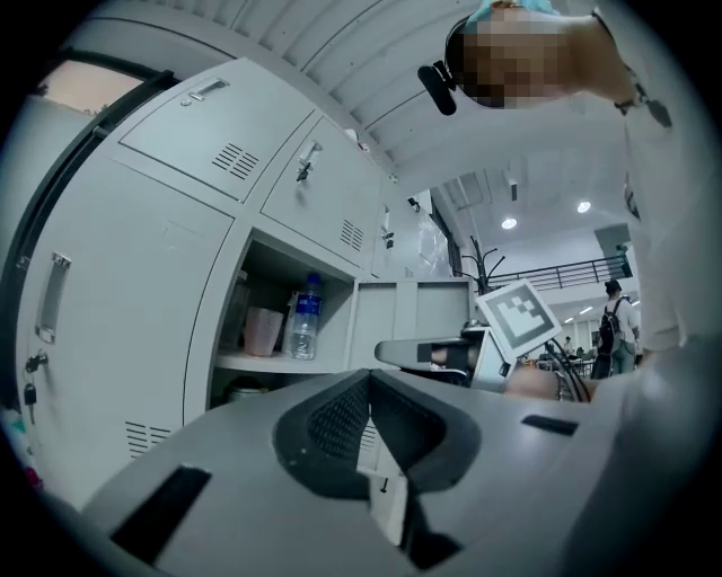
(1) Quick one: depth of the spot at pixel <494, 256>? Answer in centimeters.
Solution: 539.2 centimetres
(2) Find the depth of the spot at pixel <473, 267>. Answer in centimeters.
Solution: 549.3 centimetres
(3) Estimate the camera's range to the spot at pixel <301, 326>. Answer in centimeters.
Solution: 41.5 centimetres
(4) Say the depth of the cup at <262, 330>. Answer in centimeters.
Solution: 30.8 centimetres
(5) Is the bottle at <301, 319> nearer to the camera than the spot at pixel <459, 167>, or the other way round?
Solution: the bottle at <301, 319>
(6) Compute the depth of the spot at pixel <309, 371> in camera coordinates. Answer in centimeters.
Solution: 33.1 centimetres
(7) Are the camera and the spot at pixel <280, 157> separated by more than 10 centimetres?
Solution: yep
